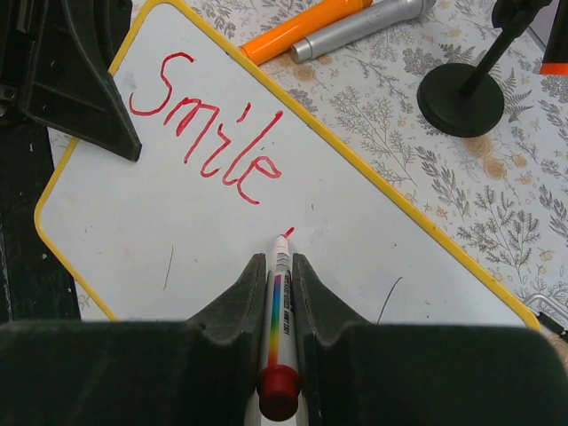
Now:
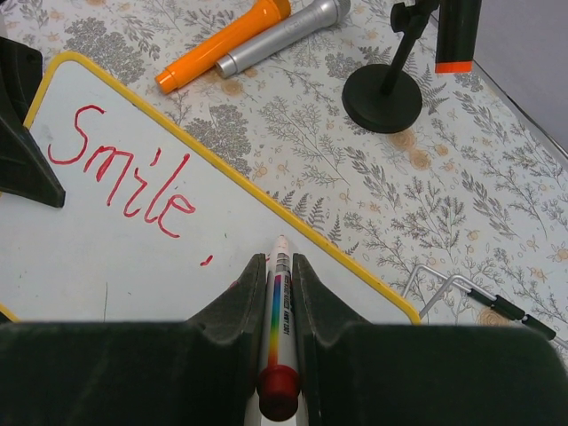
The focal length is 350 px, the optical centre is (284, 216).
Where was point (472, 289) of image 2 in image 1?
[541, 313]
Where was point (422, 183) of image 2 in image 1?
[495, 193]
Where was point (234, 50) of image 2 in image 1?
[311, 34]
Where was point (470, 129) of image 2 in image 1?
[554, 142]
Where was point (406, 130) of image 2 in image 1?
[483, 136]
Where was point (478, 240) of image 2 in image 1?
[552, 262]
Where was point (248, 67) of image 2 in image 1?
[322, 54]
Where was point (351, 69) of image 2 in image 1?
[430, 66]
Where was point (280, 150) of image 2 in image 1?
[348, 142]
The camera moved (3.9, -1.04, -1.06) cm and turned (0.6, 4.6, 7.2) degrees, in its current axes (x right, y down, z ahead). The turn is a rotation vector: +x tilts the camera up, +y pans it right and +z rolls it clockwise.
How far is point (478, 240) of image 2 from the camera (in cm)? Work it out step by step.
In image 1: (552, 262)
Lens distortion: small
Without the rotation = (552, 262) rotated by (-0.6, -4.6, -7.2) degrees = (514, 233)
Parallax in x = 514 - 478 = 36 px
Pixels from centre = 514 - 284 = 230 px
Depth = (focal length * move right - pixels from centre * move ahead) / parallax = (350 * 3.9 - 230 * (-1.06)) / 36 = (1365 - (-243.8)) / 36 = 1608.8 / 36 = 44.7 cm
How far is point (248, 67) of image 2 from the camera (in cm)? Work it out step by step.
In image 1: (322, 54)
Lens distortion: small
Without the rotation = (322, 54) rotated by (-0.6, -4.6, -7.2) degrees = (274, 57)
Parallax in x = 274 - 248 = 26 px
Pixels from centre = 274 - 284 = -10 px
Depth = (focal length * move right - pixels from centre * move ahead) / parallax = (350 * 3.9 - (-10) * (-1.06)) / 26 = (1365 - 10.6) / 26 = 1354.4 / 26 = 52.1 cm
